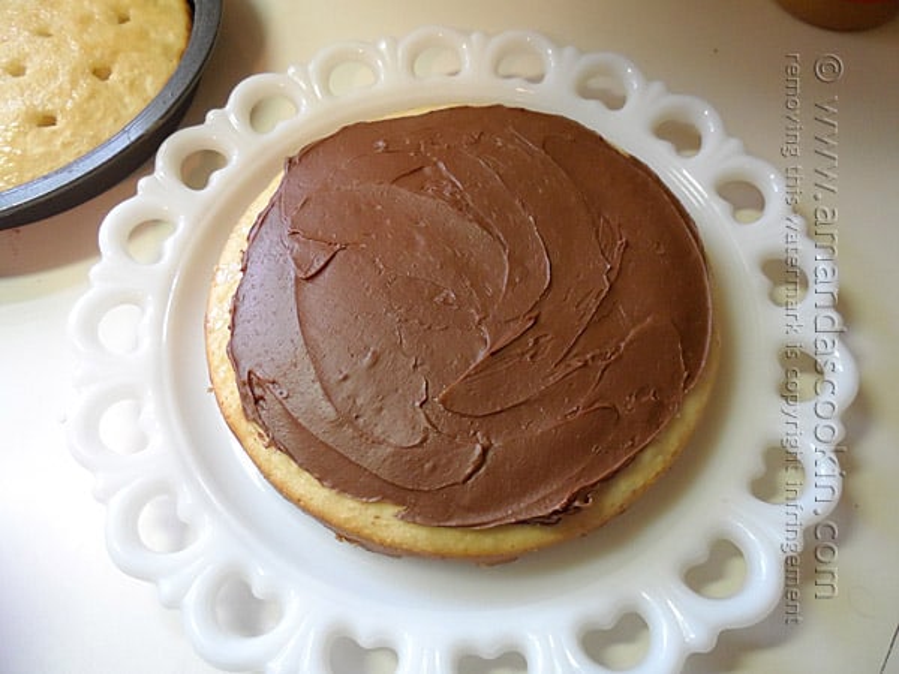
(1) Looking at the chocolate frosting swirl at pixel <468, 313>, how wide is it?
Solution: around 8.3 inches
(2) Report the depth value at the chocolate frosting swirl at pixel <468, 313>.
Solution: around 23.2 inches
